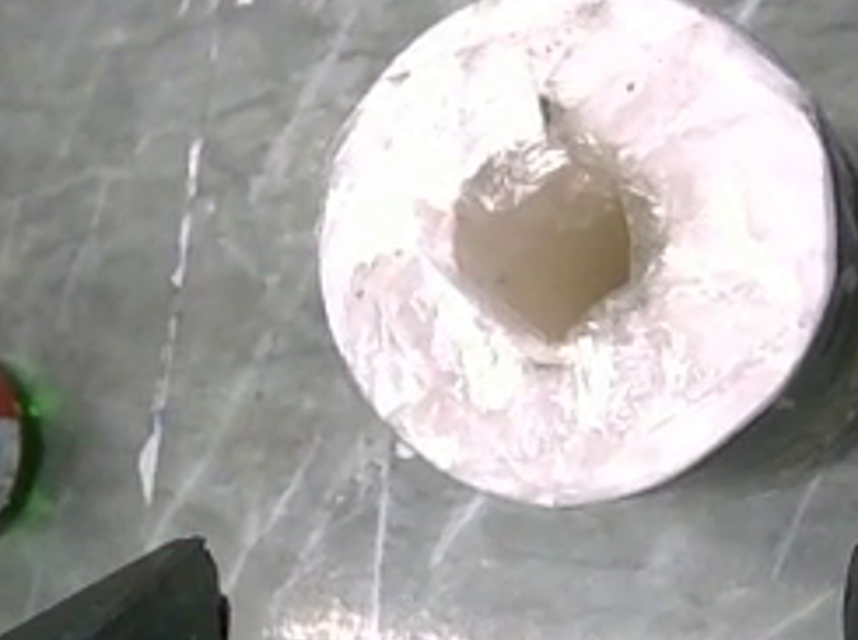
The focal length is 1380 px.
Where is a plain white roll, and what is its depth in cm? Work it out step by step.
Location: (576, 250)
Opposite edges: (390, 423), (759, 54)
Size in pixels = √((759 − 390)² + (423 − 54)²) = 522 px
Physical size ≈ 9.5 cm
Depth = focal length × physical size ÷ size in pixels = 1380 × 9.5 ÷ 522 = 25.1 cm
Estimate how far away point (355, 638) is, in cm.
38.2
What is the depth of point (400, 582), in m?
0.378
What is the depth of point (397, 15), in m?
0.383
